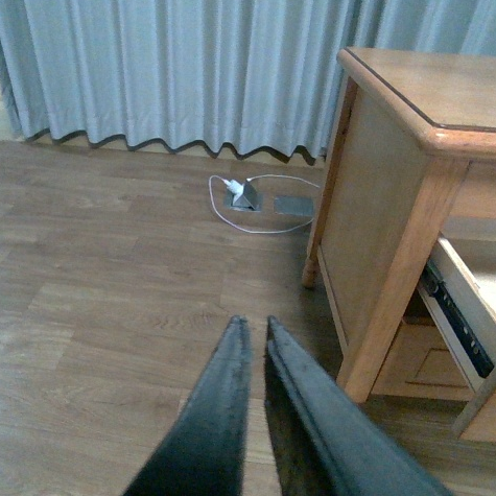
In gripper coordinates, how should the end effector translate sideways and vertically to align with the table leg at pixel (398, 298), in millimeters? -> You'd move 217 millimeters right and 226 millimeters down.
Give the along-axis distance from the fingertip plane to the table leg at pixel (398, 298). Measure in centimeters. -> 32.1 centimeters ahead.
